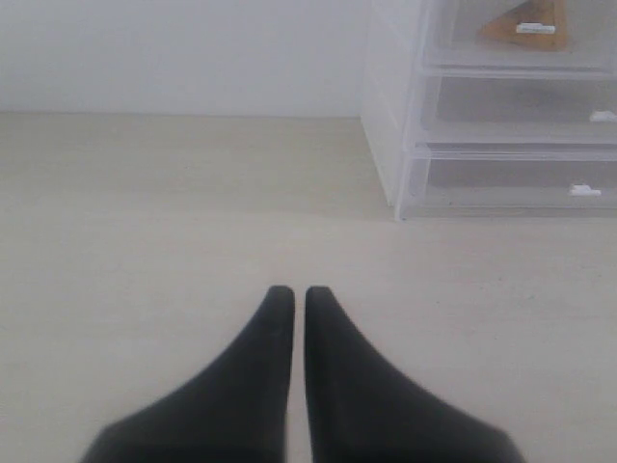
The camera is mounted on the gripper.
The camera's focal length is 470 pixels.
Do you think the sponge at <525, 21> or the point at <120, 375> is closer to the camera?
point at <120, 375>
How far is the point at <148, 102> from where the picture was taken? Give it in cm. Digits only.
64.9
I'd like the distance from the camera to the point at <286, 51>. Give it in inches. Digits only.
24.1
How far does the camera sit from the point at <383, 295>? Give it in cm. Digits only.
38.1
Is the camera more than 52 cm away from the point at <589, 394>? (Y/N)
N
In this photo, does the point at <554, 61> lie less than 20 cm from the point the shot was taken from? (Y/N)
N
